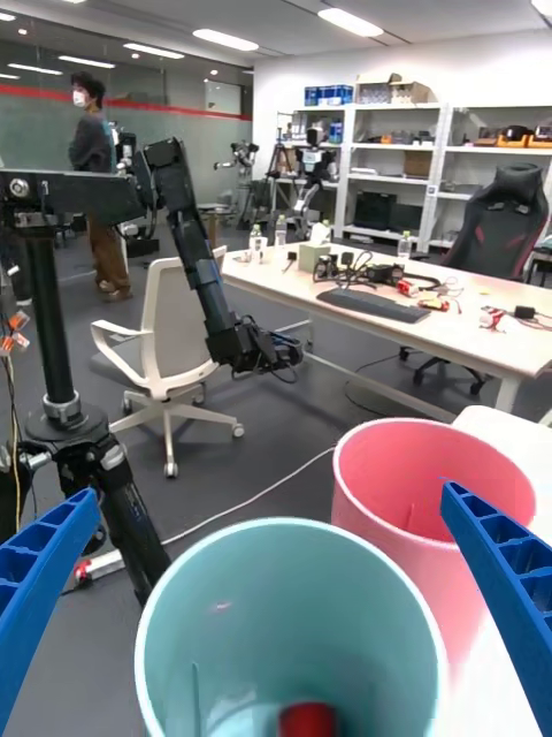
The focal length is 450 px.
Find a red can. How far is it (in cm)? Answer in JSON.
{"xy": [308, 720], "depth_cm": 33.0}
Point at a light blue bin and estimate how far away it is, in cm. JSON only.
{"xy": [286, 622], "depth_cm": 33.3}
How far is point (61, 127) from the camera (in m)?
5.942
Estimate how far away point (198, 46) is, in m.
6.728
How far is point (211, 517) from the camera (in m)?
1.737
